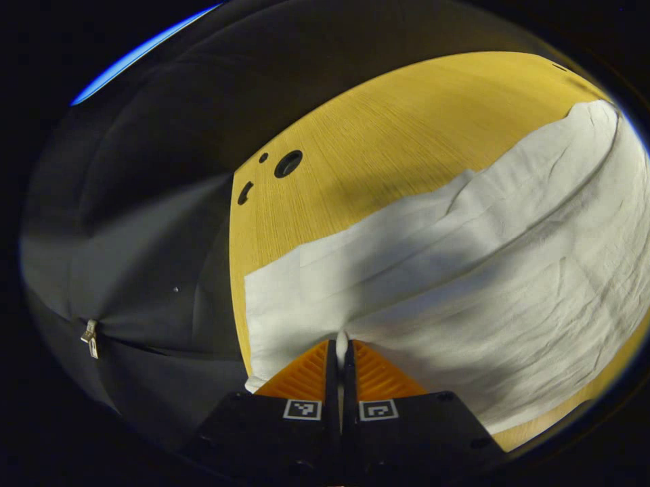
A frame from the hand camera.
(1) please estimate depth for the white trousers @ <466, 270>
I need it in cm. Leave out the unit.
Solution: 11.5
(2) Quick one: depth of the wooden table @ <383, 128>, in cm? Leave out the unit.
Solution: 23.3
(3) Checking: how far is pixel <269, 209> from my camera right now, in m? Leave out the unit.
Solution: 0.297
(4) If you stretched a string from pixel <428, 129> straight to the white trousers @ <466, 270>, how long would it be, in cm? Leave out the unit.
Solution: 18.3
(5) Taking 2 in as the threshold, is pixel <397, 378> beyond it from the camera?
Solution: yes
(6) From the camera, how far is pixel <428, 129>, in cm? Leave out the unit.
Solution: 19.1
